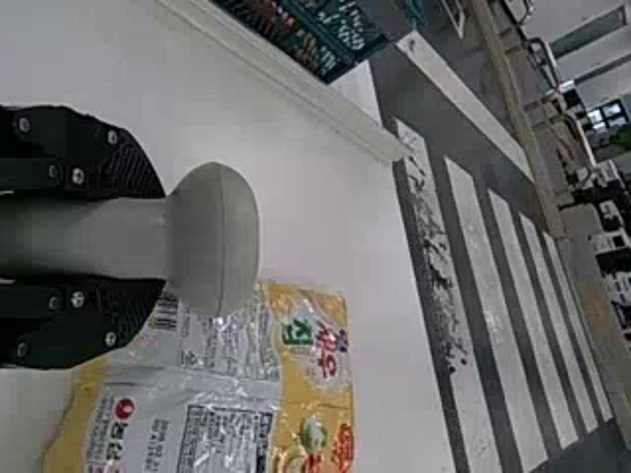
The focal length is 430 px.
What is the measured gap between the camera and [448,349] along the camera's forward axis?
238.8 centimetres

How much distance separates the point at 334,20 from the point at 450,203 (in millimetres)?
2844

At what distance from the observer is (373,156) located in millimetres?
656

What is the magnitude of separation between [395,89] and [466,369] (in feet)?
6.29

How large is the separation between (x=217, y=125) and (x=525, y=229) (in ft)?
16.27

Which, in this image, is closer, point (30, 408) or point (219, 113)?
point (30, 408)

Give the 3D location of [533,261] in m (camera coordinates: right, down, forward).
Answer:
(2.272, 0.258, 4.555)

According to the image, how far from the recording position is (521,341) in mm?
3427

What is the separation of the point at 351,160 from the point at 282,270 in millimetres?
239

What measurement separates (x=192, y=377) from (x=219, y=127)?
254mm

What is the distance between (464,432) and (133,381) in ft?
7.75

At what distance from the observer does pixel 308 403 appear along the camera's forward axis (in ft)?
1.01

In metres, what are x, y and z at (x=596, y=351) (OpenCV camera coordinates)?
(3.567, 1.470, 5.559)

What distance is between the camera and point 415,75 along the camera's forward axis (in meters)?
3.50

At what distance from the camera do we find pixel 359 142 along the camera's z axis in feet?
2.06

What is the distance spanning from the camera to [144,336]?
0.24 metres

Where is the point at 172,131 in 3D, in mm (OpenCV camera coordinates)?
(-125, -92, 368)

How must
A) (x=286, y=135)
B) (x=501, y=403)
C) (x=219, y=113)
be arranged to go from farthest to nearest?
1. (x=501, y=403)
2. (x=286, y=135)
3. (x=219, y=113)

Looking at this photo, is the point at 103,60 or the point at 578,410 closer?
the point at 103,60

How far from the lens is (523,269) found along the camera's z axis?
4174 millimetres

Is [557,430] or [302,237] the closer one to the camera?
[302,237]

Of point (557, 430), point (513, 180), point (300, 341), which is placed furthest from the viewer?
point (513, 180)

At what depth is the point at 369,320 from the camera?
0.51 metres
